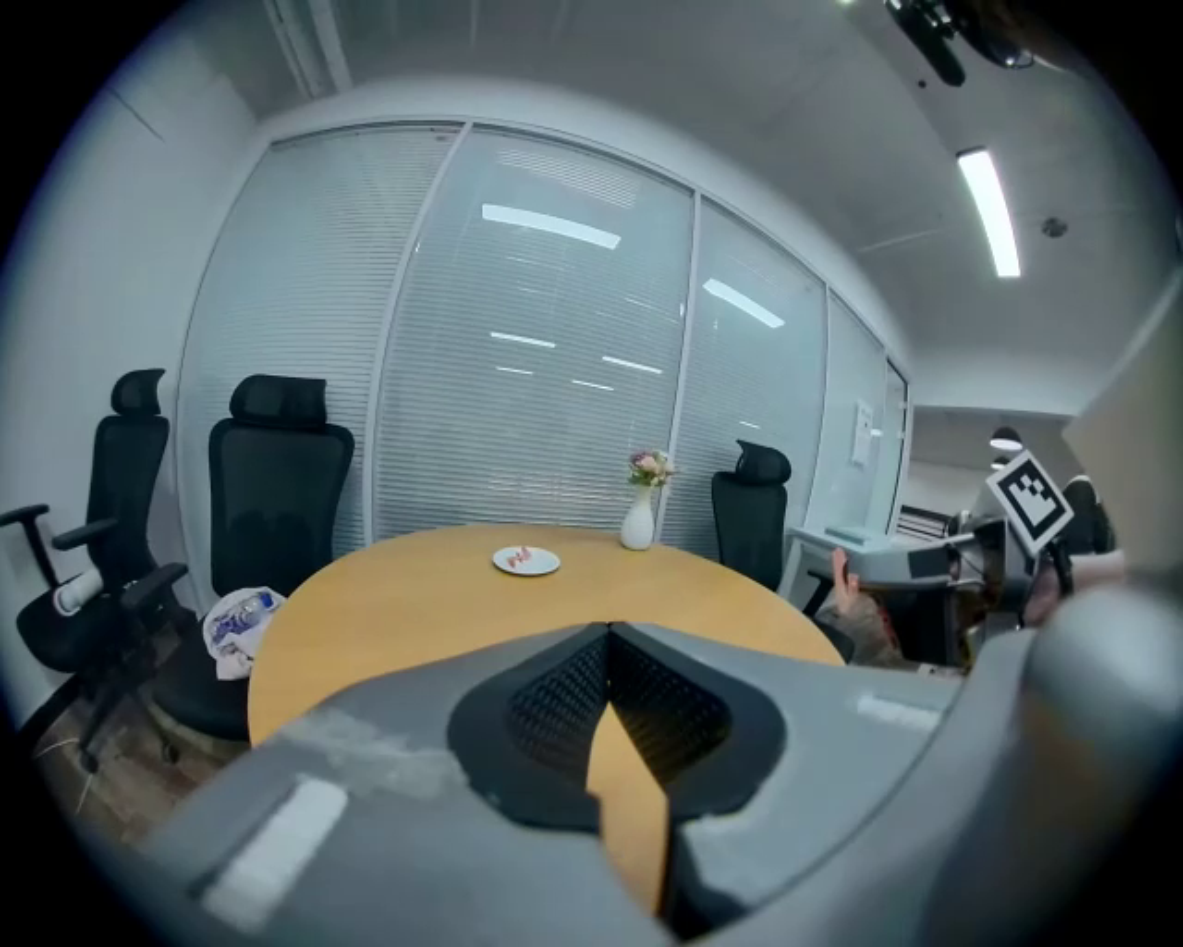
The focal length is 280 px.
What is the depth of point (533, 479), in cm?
95.7
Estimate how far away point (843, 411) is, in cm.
147.7
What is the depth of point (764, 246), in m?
1.124
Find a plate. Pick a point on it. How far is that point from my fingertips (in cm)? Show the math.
Where the fingertips would meet: pixel (614, 604), depth: about 11.0 cm
Plate: pixel (525, 563), depth: about 60.2 cm
Ahead = object depth - fingertip depth = 60.2 - 11.0 = 49.2 cm
Right of the fingertips: about -16.4 cm
Down from the fingertips: about 14.1 cm
Straight-line distance = sqrt(ahead^2 + right^2 + down^2) = sqrt(49.2^2 + (-16.4)^2 + 14.1^2) = 53.7 cm
